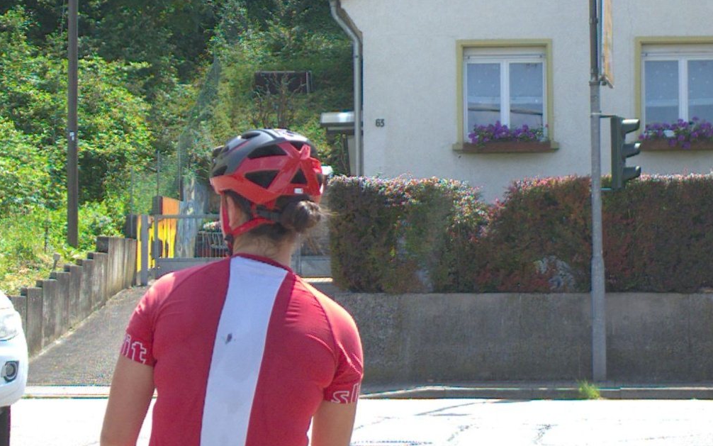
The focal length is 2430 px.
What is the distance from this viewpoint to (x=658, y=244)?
29.5m

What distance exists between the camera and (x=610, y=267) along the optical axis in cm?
2974

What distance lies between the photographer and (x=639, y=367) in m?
29.5

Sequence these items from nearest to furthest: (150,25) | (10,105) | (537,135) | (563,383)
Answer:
(563,383), (537,135), (10,105), (150,25)

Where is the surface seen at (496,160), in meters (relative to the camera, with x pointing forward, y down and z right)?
(35.08, -0.89, 2.01)

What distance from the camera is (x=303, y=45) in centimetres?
6092

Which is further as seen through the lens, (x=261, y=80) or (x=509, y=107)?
(x=261, y=80)

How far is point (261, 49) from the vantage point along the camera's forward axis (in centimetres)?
5958

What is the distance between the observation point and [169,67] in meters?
53.9

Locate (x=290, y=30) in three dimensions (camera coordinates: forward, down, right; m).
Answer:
(61.16, -4.81, -1.67)

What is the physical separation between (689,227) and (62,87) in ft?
69.3

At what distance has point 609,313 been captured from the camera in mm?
29600

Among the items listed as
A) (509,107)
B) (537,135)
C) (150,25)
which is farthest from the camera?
(150,25)

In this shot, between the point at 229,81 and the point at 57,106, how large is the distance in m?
9.88

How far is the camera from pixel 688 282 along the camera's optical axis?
1163 inches

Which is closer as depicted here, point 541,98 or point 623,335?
point 623,335

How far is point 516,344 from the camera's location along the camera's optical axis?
29663mm

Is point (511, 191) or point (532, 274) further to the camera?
point (511, 191)

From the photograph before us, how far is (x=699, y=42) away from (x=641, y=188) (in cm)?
633

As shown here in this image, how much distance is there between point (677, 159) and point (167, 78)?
19.8 meters

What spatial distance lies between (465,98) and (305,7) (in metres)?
25.4

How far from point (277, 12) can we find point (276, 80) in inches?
208

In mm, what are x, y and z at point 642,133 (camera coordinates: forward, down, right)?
(29207, -1063, 3419)
